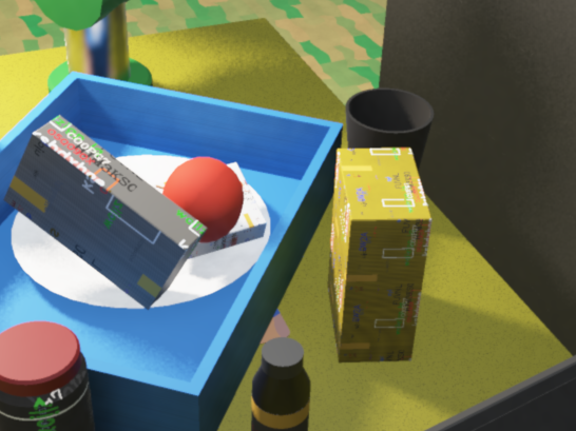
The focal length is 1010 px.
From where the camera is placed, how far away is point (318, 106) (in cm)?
120.4

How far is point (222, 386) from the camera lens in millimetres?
777

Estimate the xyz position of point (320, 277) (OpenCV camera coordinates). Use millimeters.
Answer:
(30, 58, 947)

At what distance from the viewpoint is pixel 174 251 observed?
828 millimetres

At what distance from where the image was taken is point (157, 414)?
0.74m

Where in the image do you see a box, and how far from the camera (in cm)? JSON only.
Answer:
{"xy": [377, 254], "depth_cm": 78.7}

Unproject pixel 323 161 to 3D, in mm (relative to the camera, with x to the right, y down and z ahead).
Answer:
(34, -52, 972)

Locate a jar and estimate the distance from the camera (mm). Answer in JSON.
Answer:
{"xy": [41, 409], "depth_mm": 672}

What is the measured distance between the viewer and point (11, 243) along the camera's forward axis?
969mm

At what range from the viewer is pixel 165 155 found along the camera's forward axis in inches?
43.39

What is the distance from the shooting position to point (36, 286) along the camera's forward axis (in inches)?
36.24

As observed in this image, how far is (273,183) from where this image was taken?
1065 mm
